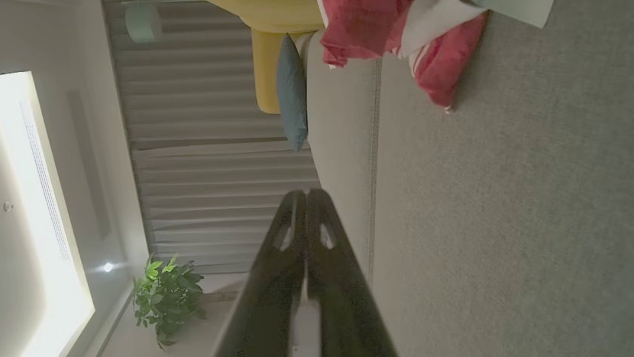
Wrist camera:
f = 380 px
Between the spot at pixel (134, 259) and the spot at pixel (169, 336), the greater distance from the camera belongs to the spot at pixel (134, 259).
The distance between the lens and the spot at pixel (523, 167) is 0.17 metres.
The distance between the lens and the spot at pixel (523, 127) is 0.17 metres.
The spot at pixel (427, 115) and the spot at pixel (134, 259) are 4.63 metres apart.
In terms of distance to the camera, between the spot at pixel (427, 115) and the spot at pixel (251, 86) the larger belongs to the spot at pixel (251, 86).
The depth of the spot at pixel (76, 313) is 3.09 metres.
